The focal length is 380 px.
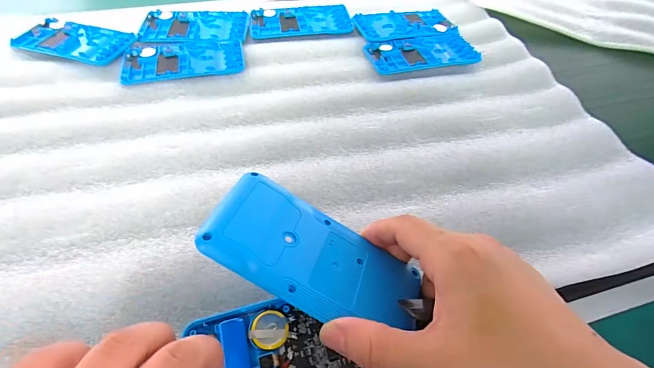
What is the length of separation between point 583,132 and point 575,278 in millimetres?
153

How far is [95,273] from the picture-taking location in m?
0.237

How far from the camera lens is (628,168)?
0.309m

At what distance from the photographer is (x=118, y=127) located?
326 mm

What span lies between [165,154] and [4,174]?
4.59 inches

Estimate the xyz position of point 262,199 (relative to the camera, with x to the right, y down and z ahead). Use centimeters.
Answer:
(-3.5, 0.9, 20.5)

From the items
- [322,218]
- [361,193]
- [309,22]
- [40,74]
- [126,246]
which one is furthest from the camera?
[309,22]

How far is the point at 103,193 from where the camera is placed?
0.922 feet

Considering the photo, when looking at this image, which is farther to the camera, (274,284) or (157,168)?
(157,168)

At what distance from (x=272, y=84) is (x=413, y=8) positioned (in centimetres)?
22.6

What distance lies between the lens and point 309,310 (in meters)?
0.182

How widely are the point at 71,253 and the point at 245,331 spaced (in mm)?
137

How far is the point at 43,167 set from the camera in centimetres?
29.3

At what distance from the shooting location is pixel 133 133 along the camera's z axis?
322 mm

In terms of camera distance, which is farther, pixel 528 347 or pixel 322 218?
pixel 322 218

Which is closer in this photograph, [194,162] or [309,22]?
[194,162]

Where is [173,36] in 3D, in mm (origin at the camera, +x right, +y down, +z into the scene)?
(-167, -160, 411)

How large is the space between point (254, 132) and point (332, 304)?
185 millimetres

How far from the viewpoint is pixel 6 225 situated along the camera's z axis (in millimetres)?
256

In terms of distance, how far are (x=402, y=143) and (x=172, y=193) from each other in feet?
0.625

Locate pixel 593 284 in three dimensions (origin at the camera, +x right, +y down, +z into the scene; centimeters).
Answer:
(17.9, 6.8, 25.5)

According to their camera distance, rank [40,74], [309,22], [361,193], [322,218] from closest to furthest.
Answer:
1. [322,218]
2. [361,193]
3. [40,74]
4. [309,22]

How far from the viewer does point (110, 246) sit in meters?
0.252
